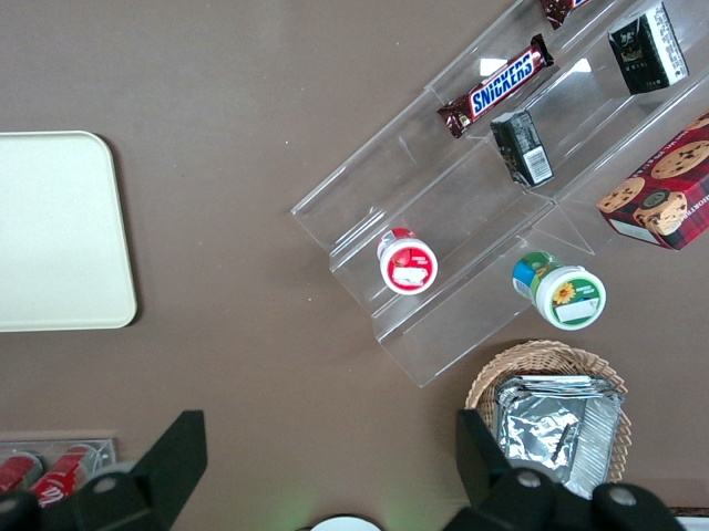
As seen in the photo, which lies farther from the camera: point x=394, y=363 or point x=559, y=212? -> point x=394, y=363
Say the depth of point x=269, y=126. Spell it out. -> fifty-three centimetres
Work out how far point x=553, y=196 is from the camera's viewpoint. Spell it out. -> forty-nine centimetres
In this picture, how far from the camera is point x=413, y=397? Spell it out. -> sixty-four centimetres
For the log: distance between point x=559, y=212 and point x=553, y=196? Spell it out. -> four centimetres
